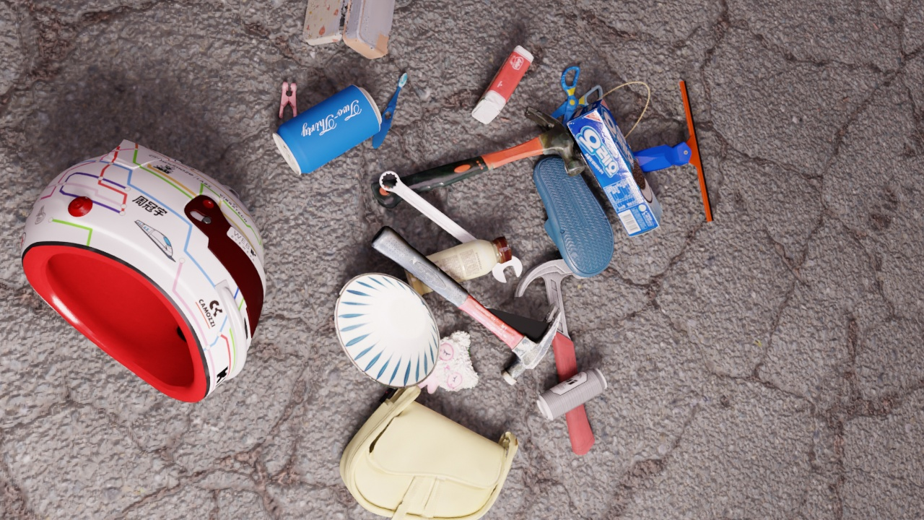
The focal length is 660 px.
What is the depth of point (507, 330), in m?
0.959
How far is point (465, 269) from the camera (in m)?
0.980
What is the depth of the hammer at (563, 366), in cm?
107.4
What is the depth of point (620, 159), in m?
1.051
